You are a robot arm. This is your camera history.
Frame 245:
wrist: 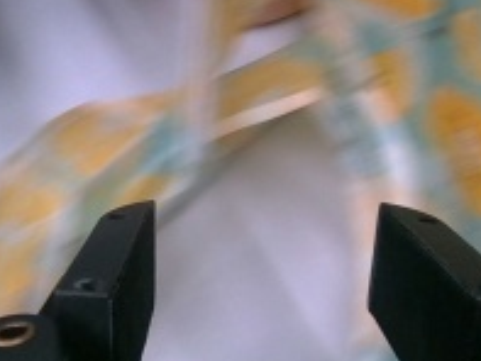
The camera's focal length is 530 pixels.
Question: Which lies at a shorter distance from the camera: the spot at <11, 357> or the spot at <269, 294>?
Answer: the spot at <11, 357>

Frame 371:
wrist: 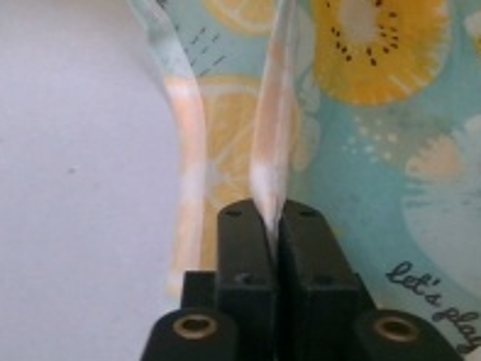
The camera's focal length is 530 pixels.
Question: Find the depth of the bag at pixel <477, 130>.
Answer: 10.5 cm

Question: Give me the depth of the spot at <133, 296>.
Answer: 11.5 cm

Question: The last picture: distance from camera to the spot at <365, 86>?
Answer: 11.1 cm

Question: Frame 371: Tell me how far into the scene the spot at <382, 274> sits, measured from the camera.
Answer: 9.4 cm

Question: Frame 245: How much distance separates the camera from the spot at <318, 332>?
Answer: 16.3 cm

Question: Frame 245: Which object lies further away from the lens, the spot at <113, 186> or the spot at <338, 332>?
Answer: the spot at <113, 186>

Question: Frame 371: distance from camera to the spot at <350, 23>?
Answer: 11.9 cm

